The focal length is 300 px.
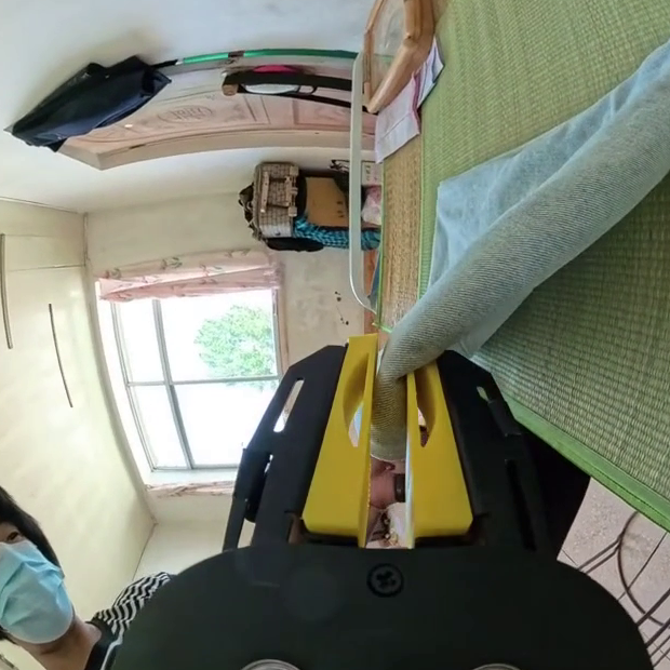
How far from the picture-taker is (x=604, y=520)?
2.082 ft

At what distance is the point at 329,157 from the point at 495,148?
228.5cm

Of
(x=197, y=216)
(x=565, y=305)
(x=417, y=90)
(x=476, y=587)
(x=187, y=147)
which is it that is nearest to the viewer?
(x=476, y=587)

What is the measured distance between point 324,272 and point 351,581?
3.537 m

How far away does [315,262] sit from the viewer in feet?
11.295

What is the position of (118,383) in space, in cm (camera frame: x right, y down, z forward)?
(-299.8, 60.9, 359.7)

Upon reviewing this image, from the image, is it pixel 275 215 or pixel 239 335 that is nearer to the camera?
pixel 275 215

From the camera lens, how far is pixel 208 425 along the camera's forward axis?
3.956 m

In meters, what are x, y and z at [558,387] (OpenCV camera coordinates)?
(0.258, 0.060, 0.286)

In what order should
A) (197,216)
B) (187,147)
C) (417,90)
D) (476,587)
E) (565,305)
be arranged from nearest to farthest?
(476,587), (565,305), (417,90), (187,147), (197,216)

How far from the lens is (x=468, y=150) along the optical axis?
1.511ft

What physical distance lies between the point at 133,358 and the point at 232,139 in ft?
10.111

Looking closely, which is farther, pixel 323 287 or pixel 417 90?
pixel 323 287

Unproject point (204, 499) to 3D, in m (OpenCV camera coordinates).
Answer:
(-2.000, 2.360, 3.902)

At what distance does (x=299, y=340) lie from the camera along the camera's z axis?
370.5 cm

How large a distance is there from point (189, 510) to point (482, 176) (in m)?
5.204

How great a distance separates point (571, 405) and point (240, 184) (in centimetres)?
328.8

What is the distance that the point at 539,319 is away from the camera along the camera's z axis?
0.317 meters

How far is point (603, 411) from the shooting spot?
0.715ft

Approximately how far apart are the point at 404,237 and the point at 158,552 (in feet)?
17.036

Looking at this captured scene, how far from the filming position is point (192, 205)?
10.045 ft

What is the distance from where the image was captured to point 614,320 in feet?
0.685
